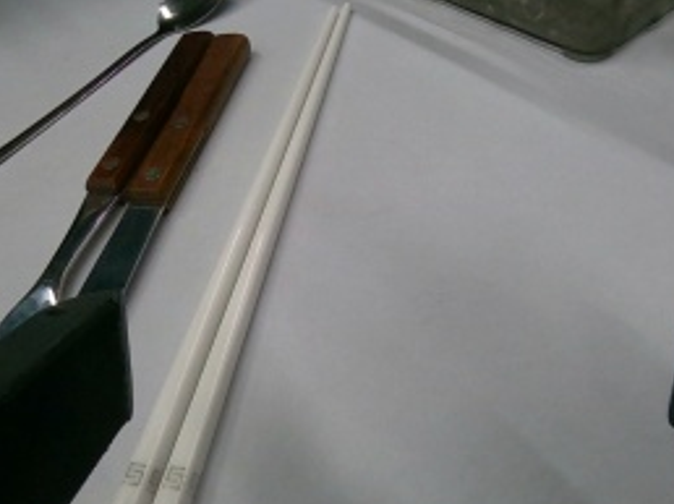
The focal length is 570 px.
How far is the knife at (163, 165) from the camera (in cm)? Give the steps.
Actual size ≈ 1.4 cm
Opposite edges: (148, 157), (184, 177)
Apparent size = √((184 - 148)² + (177 - 157)²) = 41 px
Distance from the camera = focal length · actual size / apparent size = 570 · 1.4 / 41 = 19.5 cm
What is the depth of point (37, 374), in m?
0.06
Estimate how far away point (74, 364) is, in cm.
7.1
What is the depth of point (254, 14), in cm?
27.2
